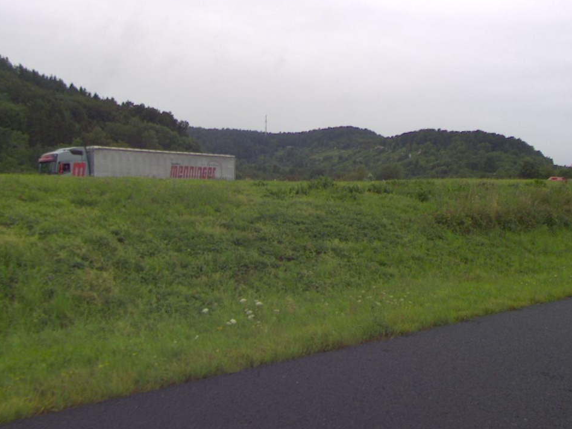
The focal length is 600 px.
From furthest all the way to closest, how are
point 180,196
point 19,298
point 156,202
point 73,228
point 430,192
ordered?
point 430,192
point 180,196
point 156,202
point 73,228
point 19,298

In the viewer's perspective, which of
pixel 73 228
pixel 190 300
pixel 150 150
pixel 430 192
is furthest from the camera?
pixel 150 150

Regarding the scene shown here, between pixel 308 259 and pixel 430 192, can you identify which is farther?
pixel 430 192

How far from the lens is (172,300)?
8.77 meters

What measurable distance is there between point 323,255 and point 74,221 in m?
5.18

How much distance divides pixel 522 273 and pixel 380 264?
406cm

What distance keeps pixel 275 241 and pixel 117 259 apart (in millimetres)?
3767

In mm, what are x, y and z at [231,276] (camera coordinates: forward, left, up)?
(10632, 983, -1058)

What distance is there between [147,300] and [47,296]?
1432 millimetres

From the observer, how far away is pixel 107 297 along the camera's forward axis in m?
8.29

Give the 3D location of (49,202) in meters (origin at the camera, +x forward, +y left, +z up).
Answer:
(13.05, 5.30, 0.27)

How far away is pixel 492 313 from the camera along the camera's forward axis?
910cm

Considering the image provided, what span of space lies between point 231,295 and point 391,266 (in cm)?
471

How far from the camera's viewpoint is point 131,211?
1300cm

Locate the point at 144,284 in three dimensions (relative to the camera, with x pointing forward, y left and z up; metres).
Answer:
(9.23, 2.23, -1.05)

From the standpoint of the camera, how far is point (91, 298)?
8.28 metres

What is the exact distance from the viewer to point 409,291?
32.7 ft

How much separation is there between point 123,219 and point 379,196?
400 inches

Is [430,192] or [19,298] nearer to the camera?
[19,298]

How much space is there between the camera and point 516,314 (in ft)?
29.2

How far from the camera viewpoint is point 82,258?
939 cm

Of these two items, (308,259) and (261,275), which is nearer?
(261,275)

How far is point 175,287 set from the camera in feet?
30.9
